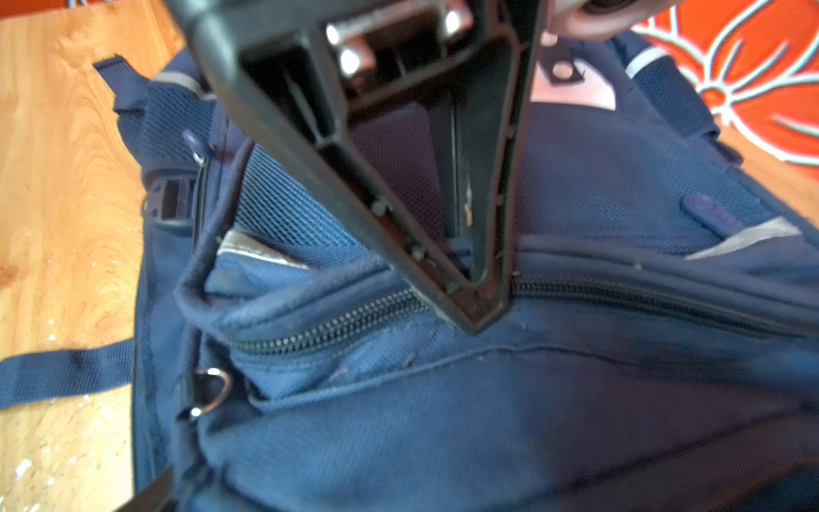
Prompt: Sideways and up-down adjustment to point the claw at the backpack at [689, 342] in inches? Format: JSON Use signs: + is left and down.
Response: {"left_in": -4.2, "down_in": -0.5}

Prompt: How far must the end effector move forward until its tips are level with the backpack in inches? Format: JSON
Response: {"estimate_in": 0.6}

